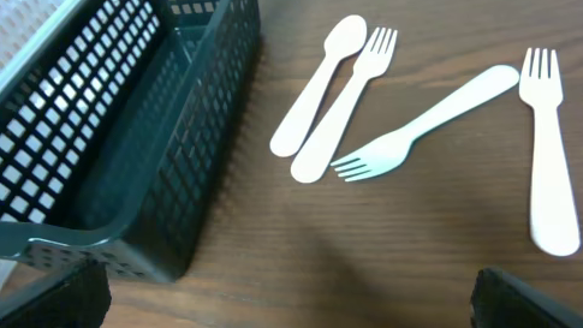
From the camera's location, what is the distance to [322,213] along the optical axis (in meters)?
0.246

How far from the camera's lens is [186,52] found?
14.76 inches

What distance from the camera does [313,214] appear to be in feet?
0.809

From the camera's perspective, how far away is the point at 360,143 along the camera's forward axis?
27.5 centimetres

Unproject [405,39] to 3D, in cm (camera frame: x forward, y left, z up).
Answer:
(33.7, -10.0, 10.9)

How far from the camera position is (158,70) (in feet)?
1.187

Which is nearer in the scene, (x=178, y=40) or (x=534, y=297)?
(x=534, y=297)

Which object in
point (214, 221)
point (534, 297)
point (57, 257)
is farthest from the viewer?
point (214, 221)

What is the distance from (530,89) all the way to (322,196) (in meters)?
0.170

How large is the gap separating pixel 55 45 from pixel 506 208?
1.029 feet

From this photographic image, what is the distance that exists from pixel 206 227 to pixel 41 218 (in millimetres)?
113

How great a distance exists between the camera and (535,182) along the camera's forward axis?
0.767ft

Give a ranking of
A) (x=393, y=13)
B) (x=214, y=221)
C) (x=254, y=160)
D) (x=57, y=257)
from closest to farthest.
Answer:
1. (x=57, y=257)
2. (x=214, y=221)
3. (x=254, y=160)
4. (x=393, y=13)

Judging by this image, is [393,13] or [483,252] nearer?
[483,252]

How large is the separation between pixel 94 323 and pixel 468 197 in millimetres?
211

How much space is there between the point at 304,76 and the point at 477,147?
14.7 centimetres

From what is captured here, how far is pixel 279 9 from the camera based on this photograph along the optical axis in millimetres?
399

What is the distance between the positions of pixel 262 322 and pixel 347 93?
0.587 feet

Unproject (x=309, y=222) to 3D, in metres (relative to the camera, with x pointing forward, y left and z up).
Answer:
(0.244, -0.011, -0.036)

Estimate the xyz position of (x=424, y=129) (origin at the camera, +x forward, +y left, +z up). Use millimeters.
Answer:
(271, -93, 24)

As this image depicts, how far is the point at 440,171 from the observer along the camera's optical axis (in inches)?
9.86

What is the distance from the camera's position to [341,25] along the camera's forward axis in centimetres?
35.5

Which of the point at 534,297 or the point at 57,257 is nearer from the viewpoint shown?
the point at 534,297
